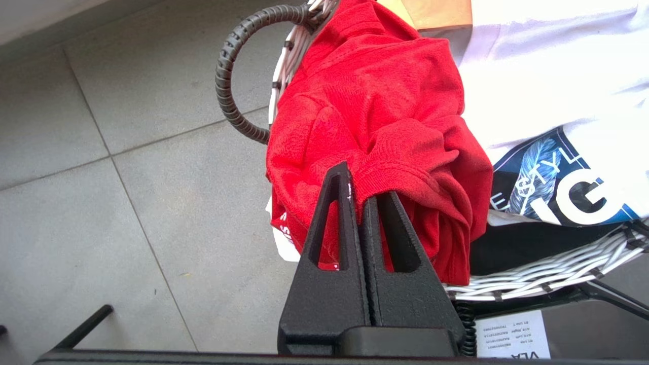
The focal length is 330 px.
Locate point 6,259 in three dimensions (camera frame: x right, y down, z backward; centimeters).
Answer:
(-87.6, 19.8, -89.6)

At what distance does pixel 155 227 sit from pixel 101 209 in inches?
5.78

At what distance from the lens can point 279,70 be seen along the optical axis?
0.308 m

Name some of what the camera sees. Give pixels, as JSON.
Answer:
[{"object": "garment", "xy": [375, 117]}]

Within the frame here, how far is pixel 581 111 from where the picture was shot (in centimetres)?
25.9

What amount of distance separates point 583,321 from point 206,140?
0.708 m

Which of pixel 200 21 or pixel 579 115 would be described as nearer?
pixel 579 115

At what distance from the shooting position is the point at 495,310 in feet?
1.436

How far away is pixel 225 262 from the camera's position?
78.1 cm

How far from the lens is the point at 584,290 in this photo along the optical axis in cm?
42.3

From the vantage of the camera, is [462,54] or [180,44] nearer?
[462,54]

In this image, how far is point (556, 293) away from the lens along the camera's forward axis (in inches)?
17.02

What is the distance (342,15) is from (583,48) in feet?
0.638

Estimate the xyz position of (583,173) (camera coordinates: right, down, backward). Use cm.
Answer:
(21.9, -1.2, -27.7)

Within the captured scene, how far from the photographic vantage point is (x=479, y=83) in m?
0.294

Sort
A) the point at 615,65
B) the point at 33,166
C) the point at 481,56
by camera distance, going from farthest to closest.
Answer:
the point at 33,166 → the point at 481,56 → the point at 615,65

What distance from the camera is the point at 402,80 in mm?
215

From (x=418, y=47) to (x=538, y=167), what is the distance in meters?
0.154
